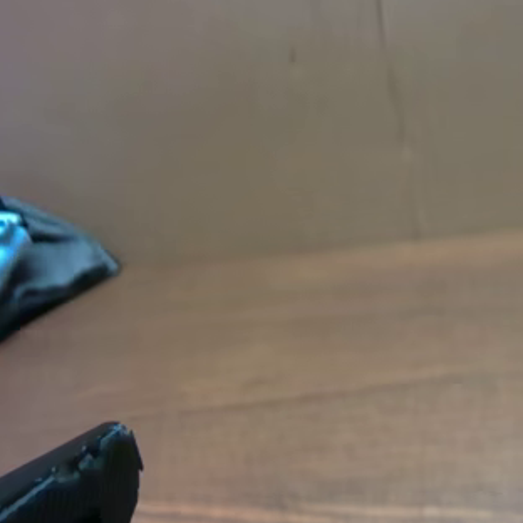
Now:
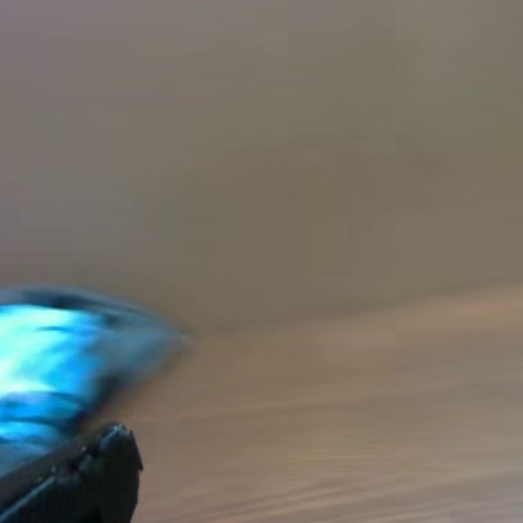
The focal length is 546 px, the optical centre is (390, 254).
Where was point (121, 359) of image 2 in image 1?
[37, 269]
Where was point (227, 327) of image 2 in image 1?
[158, 255]
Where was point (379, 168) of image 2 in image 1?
[337, 87]
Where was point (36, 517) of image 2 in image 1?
on the gripper
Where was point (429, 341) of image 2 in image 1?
[367, 269]
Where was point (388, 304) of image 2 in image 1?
[329, 242]
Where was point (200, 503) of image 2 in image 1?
[91, 391]
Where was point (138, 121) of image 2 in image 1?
[97, 8]
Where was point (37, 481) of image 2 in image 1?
on the gripper
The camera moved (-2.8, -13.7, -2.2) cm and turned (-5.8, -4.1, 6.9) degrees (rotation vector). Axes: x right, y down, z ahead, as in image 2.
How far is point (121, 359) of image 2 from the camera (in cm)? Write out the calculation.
In image 1: (37, 269)
Lens distortion: small
Corrected for the turn = (37, 269) rotated by (5.8, 4.1, -6.9) degrees = (91, 253)
Parallax in y = 253 − 359 = -106 px
Pixels from centre = 253 − 254 = -1 px
Depth = (focal length × move down − pixels from centre × move ahead) / parallax = (546 × (-13.7) − (-1) × (-2.2)) / (-106) = (-7480.2 − 2.2) / (-106) = -7482.4 / (-106) = 70.6 cm
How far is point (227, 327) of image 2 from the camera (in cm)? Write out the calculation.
In image 1: (158, 255)
Lens distortion: small
Corrected for the turn = (158, 255) rotated by (5.8, 4.1, -6.9) degrees = (201, 225)
Parallax in y = 225 − 327 = -102 px
Pixels from centre = 225 − 254 = -29 px
Depth = (focal length × move down − pixels from centre × move ahead) / parallax = (546 × (-13.7) − (-29) × (-2.2)) / (-102) = (-7480.2 − 63.8) / (-102) = -7544 / (-102) = 74.0 cm
